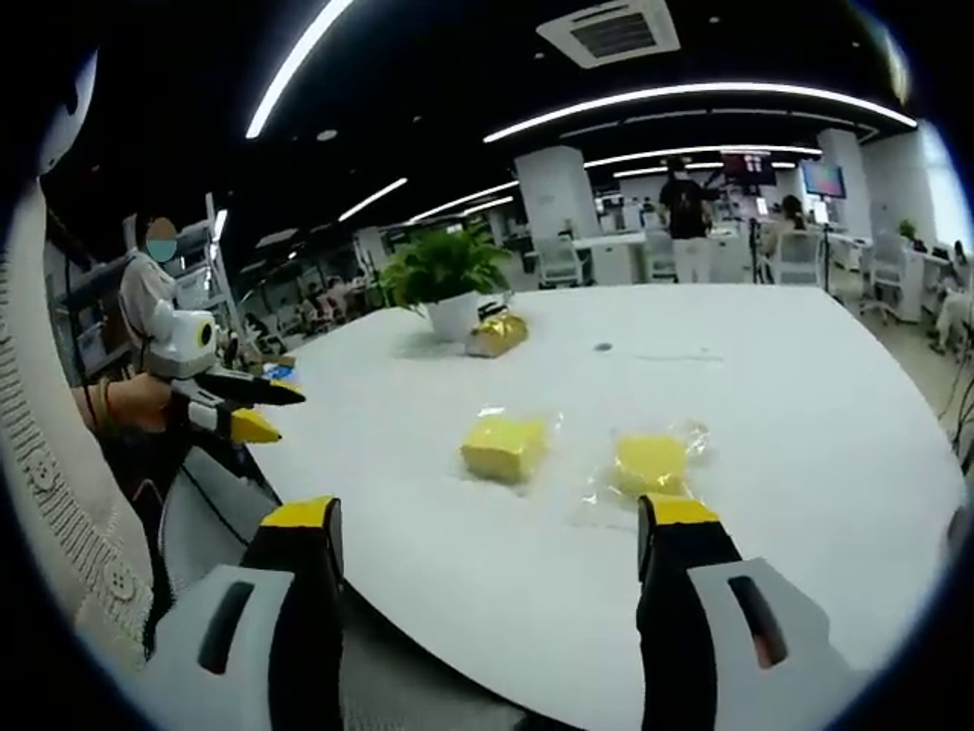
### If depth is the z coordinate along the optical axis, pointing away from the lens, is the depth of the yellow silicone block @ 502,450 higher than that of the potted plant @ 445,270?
no

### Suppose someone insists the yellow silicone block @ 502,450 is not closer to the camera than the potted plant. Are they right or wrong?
wrong

